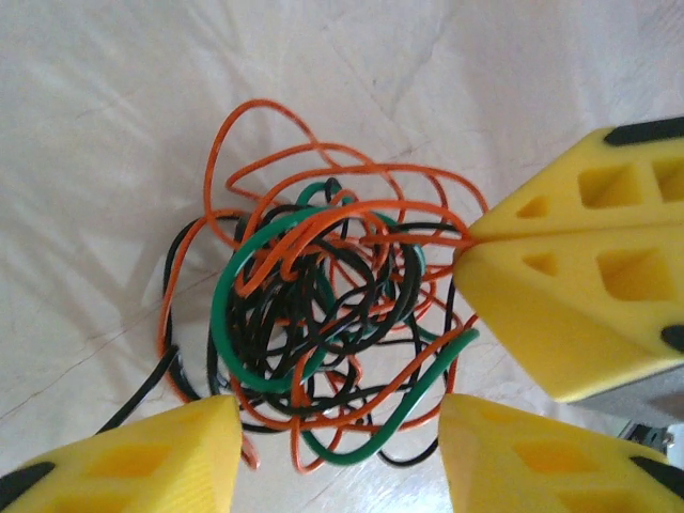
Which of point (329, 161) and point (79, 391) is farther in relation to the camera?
point (329, 161)

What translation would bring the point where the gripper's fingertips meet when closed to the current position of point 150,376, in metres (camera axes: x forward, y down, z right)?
(0.025, -0.002, -0.053)

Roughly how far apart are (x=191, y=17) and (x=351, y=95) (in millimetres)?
59

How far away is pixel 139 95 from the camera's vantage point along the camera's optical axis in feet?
0.362

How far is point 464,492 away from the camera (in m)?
0.078

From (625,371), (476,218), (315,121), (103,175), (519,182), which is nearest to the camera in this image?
(625,371)

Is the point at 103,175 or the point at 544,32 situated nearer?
the point at 103,175

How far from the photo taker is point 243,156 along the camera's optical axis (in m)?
0.130

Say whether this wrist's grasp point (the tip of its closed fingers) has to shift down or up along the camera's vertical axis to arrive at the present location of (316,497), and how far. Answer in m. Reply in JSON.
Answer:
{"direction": "down", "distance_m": 0.058}

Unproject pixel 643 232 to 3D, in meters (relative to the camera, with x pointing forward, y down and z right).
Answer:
(0.075, -0.005, 0.055)

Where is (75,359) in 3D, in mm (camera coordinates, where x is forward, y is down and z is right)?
(107, 26, -67)

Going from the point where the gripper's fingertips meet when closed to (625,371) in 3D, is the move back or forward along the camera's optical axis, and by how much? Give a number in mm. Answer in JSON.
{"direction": "back", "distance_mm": 23}

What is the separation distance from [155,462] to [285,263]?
0.141 ft

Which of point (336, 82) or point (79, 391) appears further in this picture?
point (336, 82)

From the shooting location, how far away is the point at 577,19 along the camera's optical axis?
252 millimetres

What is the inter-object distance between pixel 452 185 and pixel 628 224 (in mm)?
121

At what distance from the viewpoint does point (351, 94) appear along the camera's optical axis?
153mm

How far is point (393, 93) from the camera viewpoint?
16.6 centimetres

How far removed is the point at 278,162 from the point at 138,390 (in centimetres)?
8.0

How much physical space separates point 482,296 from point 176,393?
0.301 ft

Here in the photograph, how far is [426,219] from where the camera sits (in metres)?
0.184

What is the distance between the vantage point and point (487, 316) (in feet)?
0.296

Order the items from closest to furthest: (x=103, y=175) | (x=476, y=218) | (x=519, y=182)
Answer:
(x=103, y=175)
(x=476, y=218)
(x=519, y=182)

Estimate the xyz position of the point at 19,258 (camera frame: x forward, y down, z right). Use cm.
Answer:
(9.8, 0.0, -7.5)

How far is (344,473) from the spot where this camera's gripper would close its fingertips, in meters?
0.093

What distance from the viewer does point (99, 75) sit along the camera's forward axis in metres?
0.104
